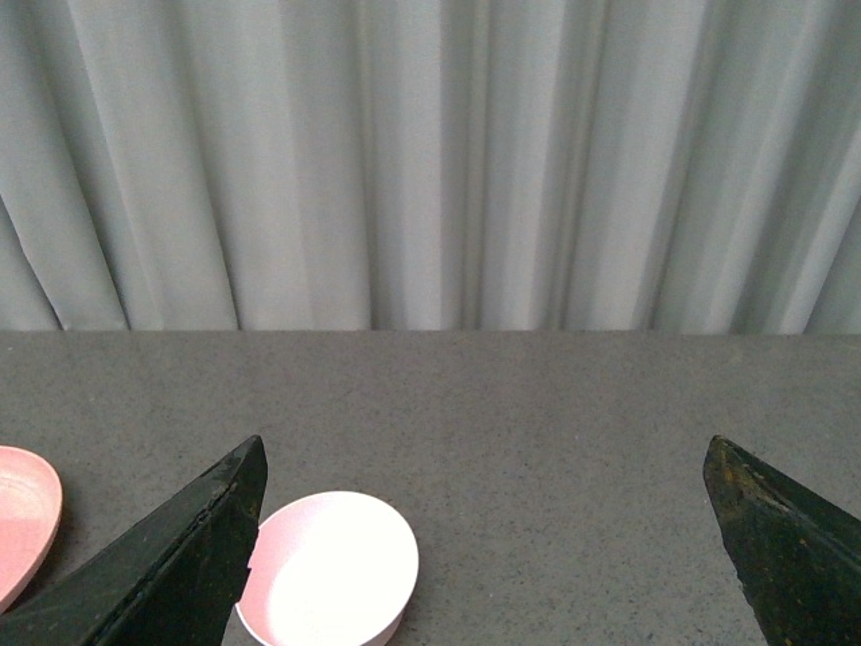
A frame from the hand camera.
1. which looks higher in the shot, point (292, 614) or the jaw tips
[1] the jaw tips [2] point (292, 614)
[1]
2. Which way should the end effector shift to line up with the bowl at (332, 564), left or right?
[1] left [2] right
[1]
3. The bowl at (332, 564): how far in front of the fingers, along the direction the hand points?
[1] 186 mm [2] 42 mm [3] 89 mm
[1]
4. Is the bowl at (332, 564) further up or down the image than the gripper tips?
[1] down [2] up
[1]
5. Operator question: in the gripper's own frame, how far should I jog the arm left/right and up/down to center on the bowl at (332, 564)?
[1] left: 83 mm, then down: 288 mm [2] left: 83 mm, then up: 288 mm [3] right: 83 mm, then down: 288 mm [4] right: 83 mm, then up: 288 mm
[1]
